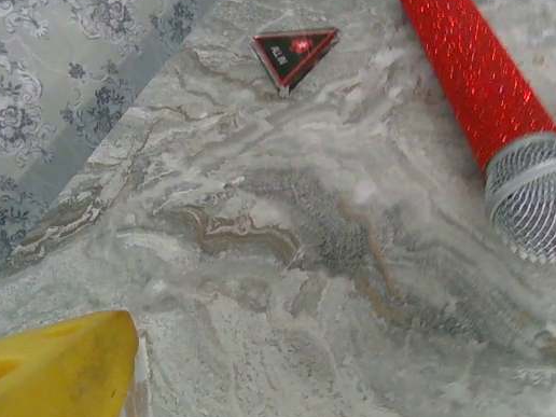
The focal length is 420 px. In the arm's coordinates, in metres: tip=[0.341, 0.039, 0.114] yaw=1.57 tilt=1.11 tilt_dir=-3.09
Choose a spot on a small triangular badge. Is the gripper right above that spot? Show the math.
Small triangular badge: at (287, 54)
Where the gripper would land: (370, 407)
Error right in the image ≈ -0.046 m
Error up in the image ≈ 0.212 m
Image right, in the arm's axes = (cos(yaw), sin(yaw)) = (cos(1.57), sin(1.57)) = (0.001, 1.000)
Image up, in the arm's axes = (-sin(yaw), cos(yaw)) = (-1.000, 0.001)
Move = error right × image right + error up × image up = -0.046 × (0.001, 1.000) + 0.212 × (-1.000, 0.001) = (-0.212, -0.046) m
Goal = tip + move = (0.341, 0.039) + (-0.212, -0.046) = (0.129, -0.007) m
Distance to move = √((-0.212)² + (-0.046)²) = 0.217 m
Lined up (within 0.02 m)? 0.217 ≥ 0.02, so no
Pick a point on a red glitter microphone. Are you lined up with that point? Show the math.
Red glitter microphone: at (553, 203)
Where the gripper would land: (370, 407)
Error right in the image ≈ 0.076 m
Error up in the image ≈ 0.060 m
Image right, in the arm's axes = (cos(yaw), sin(yaw)) = (cos(1.57), sin(1.57)) = (0.001, 1.000)
Image up, in the arm's axes = (-sin(yaw), cos(yaw)) = (-1.000, 0.001)
Move = error right × image right + error up × image up = 0.076 × (0.001, 1.000) + 0.060 × (-1.000, 0.001) = (-0.060, 0.076) m
Goal = tip + move = (0.341, 0.039) + (-0.060, 0.076) = (0.281, 0.115) m
Distance to move = √((-0.060)² + 0.076²) = 0.097 m
Lined up (within 0.02 m)? 0.097 ≥ 0.02, so no
